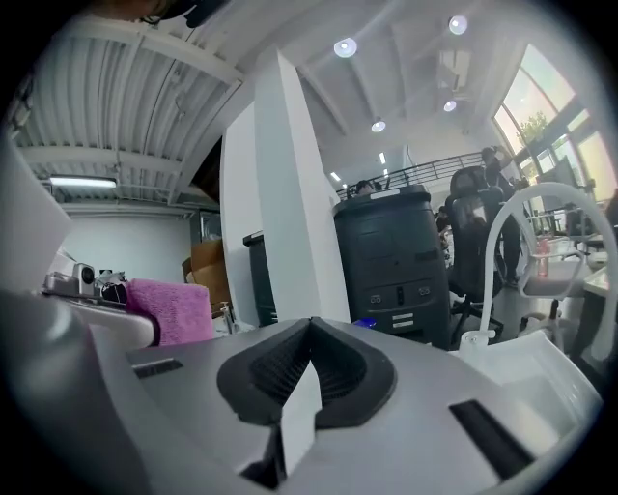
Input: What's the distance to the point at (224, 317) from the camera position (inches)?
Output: 25.3
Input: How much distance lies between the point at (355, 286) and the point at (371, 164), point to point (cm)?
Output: 613.5
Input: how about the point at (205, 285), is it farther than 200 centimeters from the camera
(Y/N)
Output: N.
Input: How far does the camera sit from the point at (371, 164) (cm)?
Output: 515.2
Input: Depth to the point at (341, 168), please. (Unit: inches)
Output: 208.9
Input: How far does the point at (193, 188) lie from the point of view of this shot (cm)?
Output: 215.5
